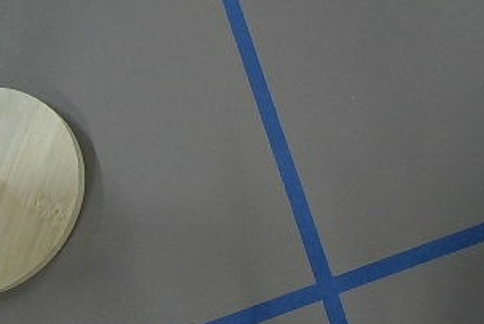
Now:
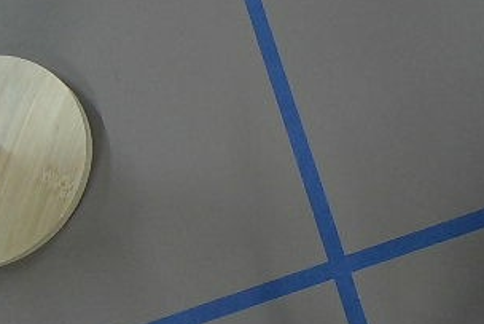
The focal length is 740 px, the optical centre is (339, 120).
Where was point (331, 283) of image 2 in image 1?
[319, 304]
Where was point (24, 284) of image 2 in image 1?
[20, 311]
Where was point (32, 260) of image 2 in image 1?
[28, 287]
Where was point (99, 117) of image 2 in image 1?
[91, 145]
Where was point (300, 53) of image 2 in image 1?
[286, 79]
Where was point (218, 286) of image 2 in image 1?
[210, 309]
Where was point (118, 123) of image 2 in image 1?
[110, 151]
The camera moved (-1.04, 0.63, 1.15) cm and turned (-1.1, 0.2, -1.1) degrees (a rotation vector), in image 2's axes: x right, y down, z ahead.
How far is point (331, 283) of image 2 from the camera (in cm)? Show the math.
Same point in image 1: (319, 304)
Lens distortion: small
With the camera's turn undone = (319, 304) rotated by (1.1, -0.2, 1.1) degrees = (313, 289)
Parallax in x = 313 - 331 = -18 px
Pixels from centre = 313 - 339 = -26 px
Depth = (focal length · move right - pixels from centre · move ahead) / parallax = (740 · (-1.04) - (-26) · 1.15) / (-18) = (-769.6 - (-29.9)) / (-18) = -739.7 / (-18) = 41.1 cm
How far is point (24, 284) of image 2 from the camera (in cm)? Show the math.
Same point in image 1: (20, 311)
Lens distortion: small
With the camera's turn undone = (20, 311) rotated by (1.1, -0.2, 1.1) degrees = (15, 290)
Parallax in x = 15 - 24 = -9 px, too small to triangulate
Depth by eye ≈ 43.3 cm
